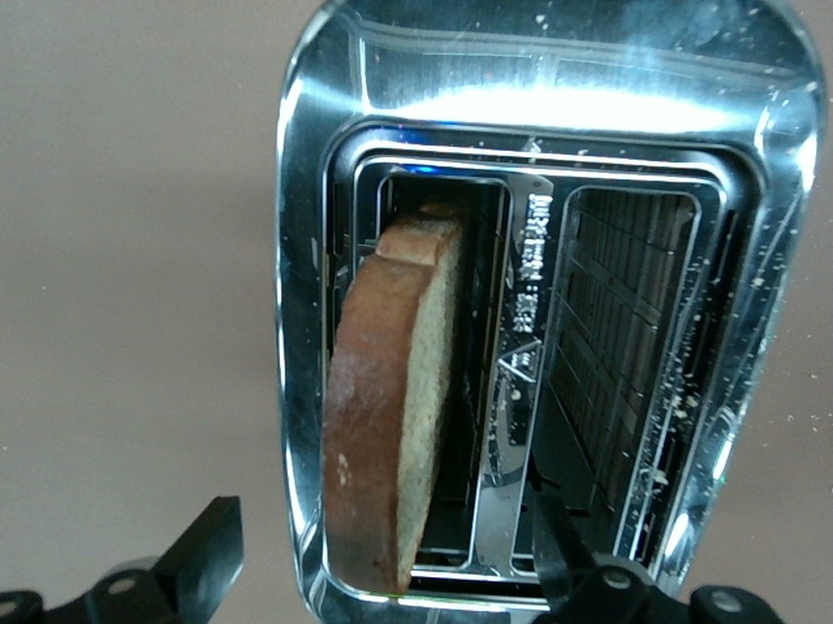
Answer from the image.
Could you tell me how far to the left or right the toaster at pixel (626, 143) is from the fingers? 6.4cm right, more or less.
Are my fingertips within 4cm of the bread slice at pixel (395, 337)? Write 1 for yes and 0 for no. 0
